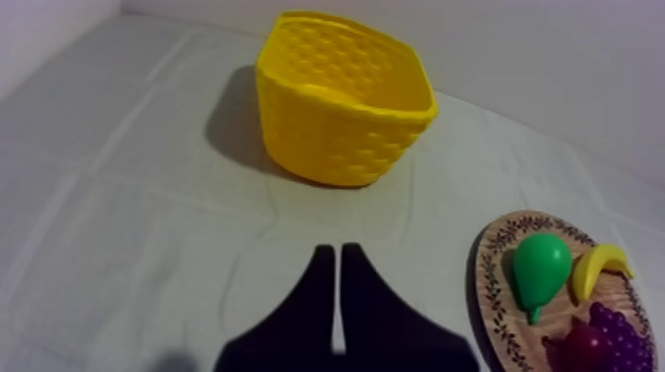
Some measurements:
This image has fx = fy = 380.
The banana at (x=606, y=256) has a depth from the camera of 0.424 m.
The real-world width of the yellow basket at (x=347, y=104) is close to 0.168 m.
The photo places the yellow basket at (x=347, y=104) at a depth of 0.327 m.
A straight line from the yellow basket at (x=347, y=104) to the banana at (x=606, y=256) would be 0.413 m long.
